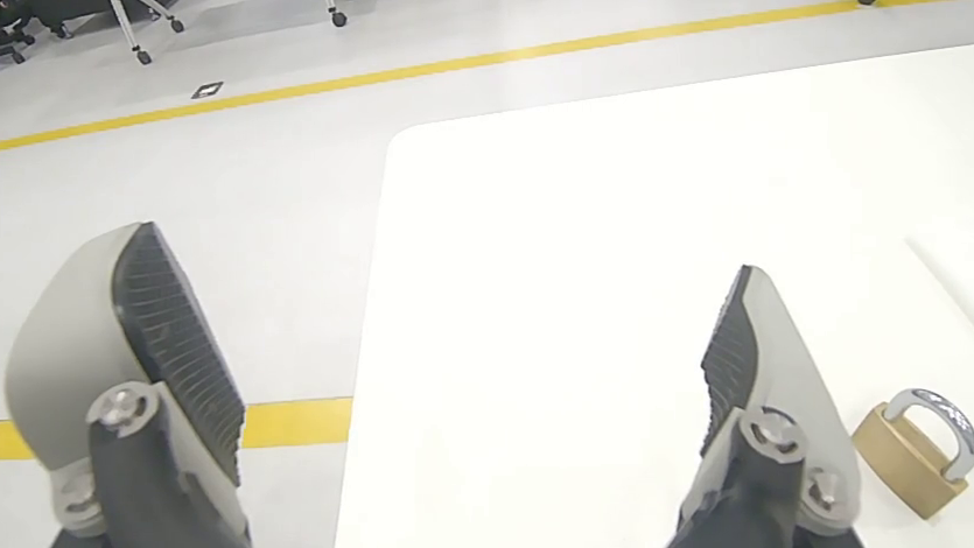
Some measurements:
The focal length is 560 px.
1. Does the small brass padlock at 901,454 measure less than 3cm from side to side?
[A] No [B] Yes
A
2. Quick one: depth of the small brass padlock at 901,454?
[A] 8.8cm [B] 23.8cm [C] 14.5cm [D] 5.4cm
B
